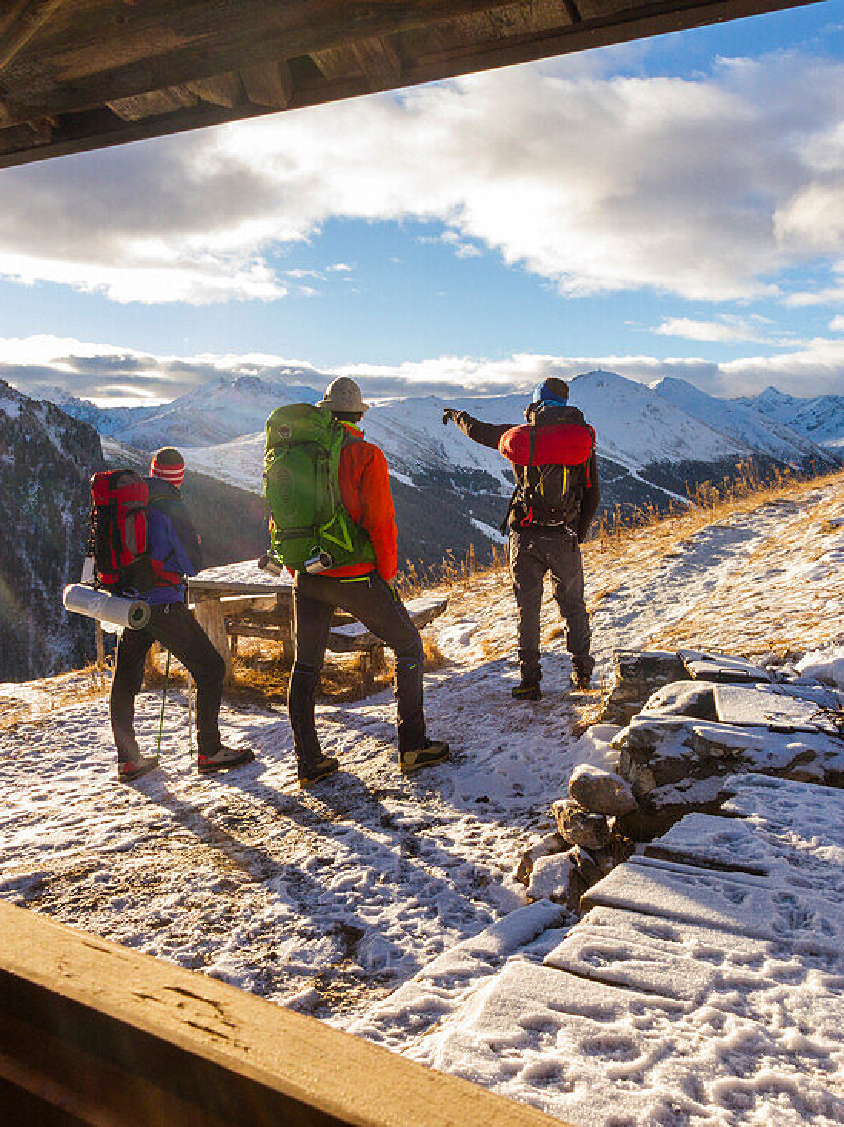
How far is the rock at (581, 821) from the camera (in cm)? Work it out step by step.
Endpoints: (551, 808), (611, 838)
Real size: about 29.7 cm
Apparent size = sqrt((611 - 551)^2 + (838 - 808)^2) = 67 px
Focal length: about 820 px
Distance = focal length * real size / apparent size = 820 * 29.7 / 67 = 363.5 cm
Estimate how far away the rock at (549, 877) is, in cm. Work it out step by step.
Endpoints: (561, 852), (561, 904)
Real size: about 23.3 cm
Apparent size = 904 - 852 = 52 px
Distance = focal length * real size / apparent size = 820 * 23.3 / 52 = 367.4 cm
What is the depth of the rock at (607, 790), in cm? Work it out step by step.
Endpoints: (568, 783), (639, 807)
Real size: about 32.7 cm
Apparent size = sqrt((639 - 568)^2 + (807 - 783)^2) = 75 px
Distance = focal length * real size / apparent size = 820 * 32.7 / 75 = 357.5 cm
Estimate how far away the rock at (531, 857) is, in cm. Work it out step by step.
Endpoints: (513, 880), (561, 835)
Real size: about 30.7 cm
Apparent size = sqrt((561 - 513)^2 + (880 - 835)^2) = 66 px
Distance = focal length * real size / apparent size = 820 * 30.7 / 66 = 381.4 cm
